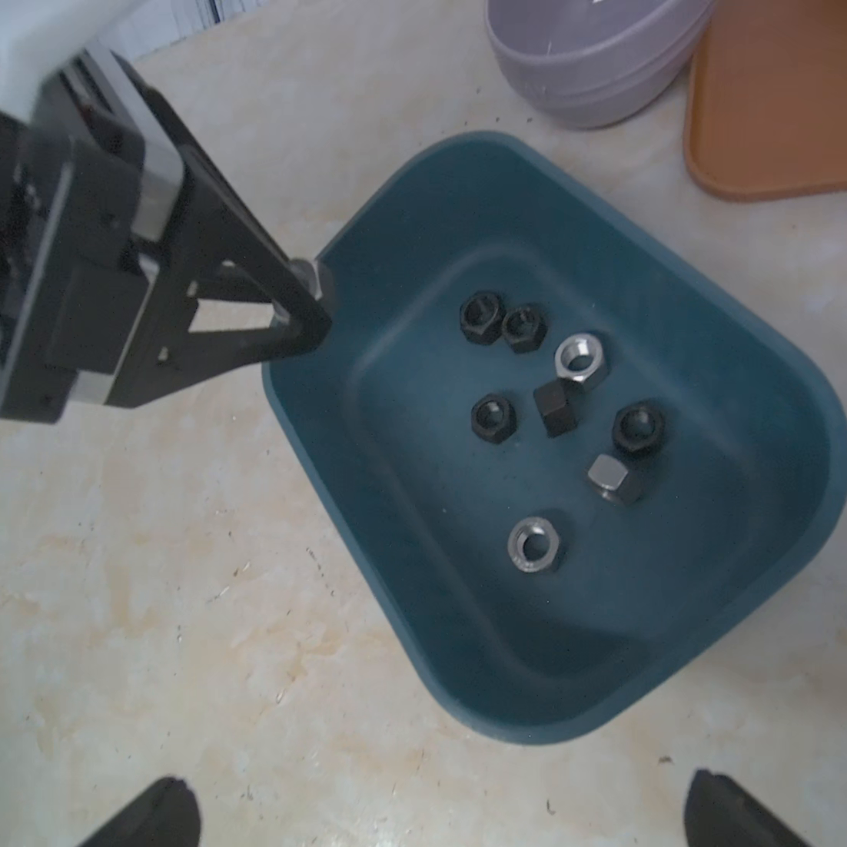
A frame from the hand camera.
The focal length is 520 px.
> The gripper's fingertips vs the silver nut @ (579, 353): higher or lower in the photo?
lower
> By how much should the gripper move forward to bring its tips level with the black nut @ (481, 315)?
236 mm
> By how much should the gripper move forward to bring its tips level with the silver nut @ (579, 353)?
199 mm
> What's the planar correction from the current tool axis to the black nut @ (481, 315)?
right by 19 mm / up by 41 mm
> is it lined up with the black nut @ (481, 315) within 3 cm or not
nope
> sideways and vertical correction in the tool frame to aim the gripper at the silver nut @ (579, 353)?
right by 66 mm / up by 29 mm
